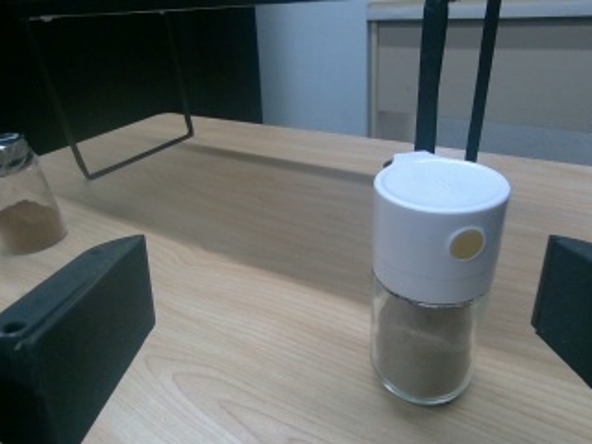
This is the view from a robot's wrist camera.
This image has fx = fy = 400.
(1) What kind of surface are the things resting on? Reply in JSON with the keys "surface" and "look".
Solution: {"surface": "table", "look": "light wood grain"}
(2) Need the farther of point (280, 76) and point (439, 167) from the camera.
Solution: Point (280, 76)
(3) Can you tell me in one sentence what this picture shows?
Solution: A dark two-fingered gripper is open around a clear jar of powder with a white cap on a light wooden table, with another container of brown powder off to the left.
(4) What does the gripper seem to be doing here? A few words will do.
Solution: Reaching for a seasoning jar
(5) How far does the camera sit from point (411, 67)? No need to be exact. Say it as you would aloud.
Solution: Six feet
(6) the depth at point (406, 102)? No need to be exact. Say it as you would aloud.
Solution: Six feet
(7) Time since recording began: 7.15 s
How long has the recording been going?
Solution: The recording has been going for 7.15 seconds.
